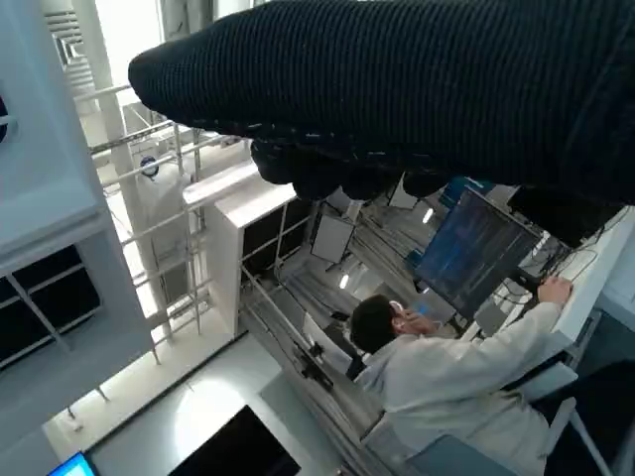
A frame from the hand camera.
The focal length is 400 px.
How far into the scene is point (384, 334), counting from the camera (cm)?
Roughly 128.4 centimetres.
